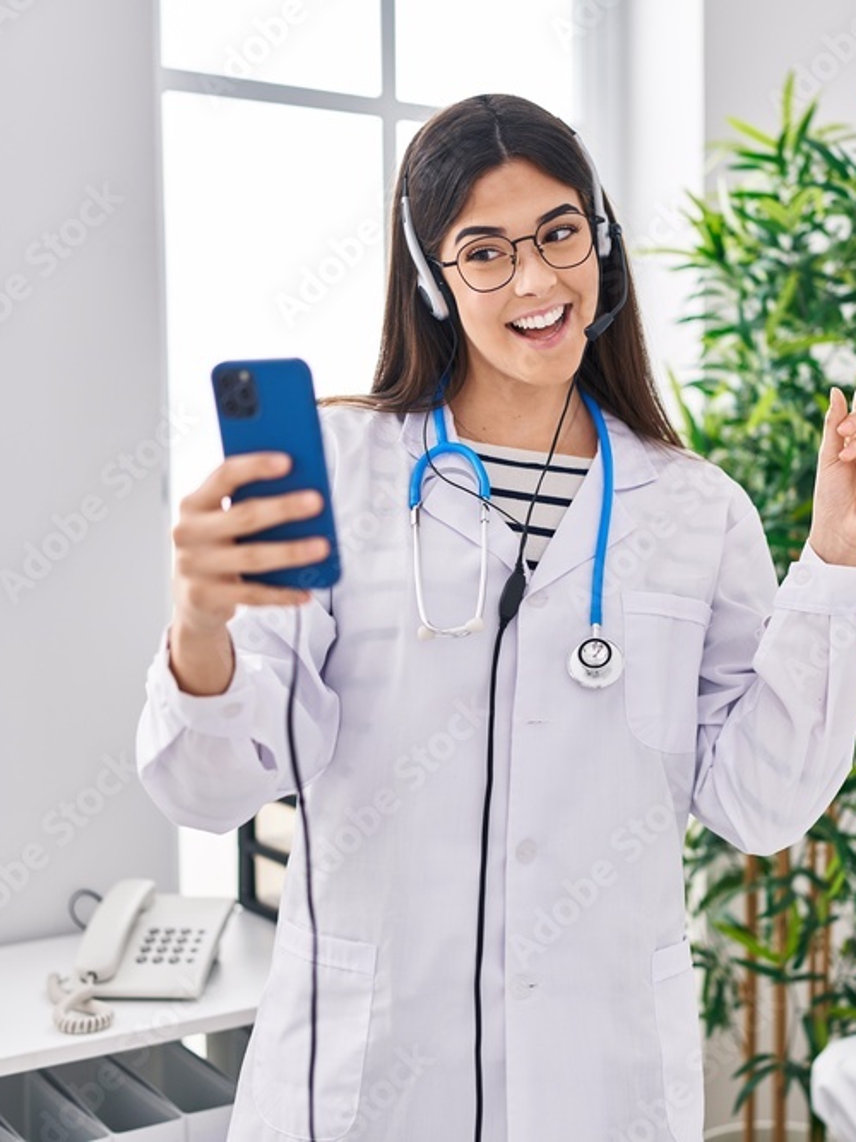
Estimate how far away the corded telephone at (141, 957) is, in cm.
184.2
